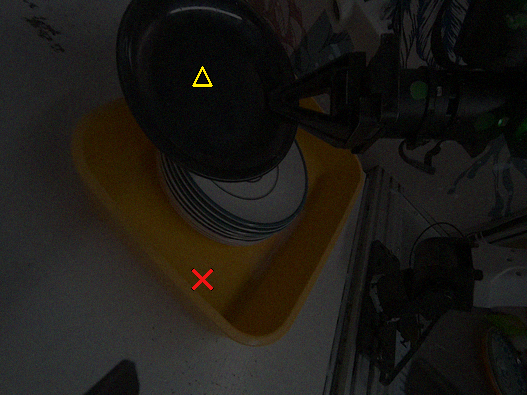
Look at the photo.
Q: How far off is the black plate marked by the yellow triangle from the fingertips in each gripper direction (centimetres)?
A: Left: 5.3 centimetres, up: 7.7 centimetres, forward: 19.0 centimetres
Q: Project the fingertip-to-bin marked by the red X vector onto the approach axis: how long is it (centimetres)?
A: Approximately 18.1 centimetres
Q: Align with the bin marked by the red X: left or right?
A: Left
